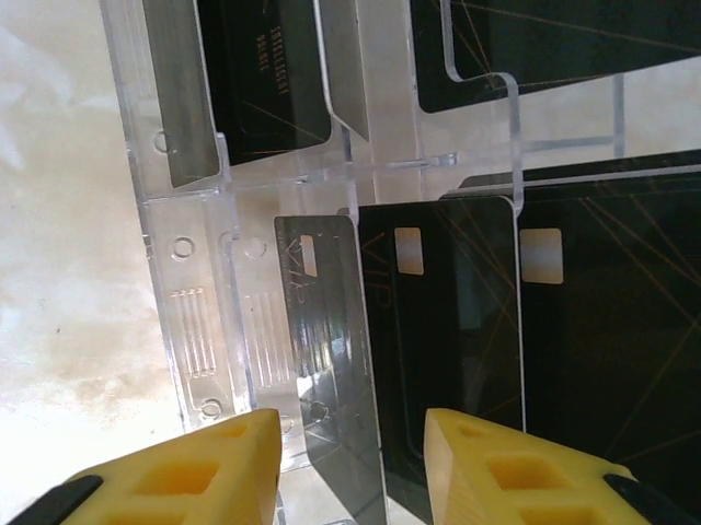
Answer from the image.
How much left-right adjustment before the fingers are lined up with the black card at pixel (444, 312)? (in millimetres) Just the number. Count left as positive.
-20
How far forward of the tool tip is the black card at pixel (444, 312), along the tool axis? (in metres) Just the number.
0.013
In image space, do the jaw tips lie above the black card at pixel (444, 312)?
no
